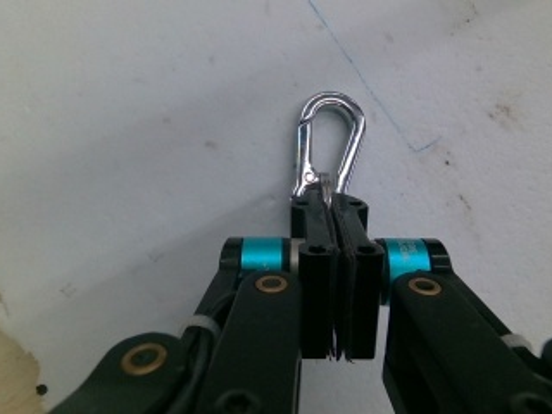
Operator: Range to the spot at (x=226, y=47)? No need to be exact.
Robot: 13 centimeters
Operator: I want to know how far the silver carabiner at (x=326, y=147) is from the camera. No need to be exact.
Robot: 13 centimeters
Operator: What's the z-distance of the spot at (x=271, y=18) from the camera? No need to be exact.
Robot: 14 centimeters
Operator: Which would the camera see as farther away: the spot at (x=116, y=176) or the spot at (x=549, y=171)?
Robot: The spot at (x=549, y=171)
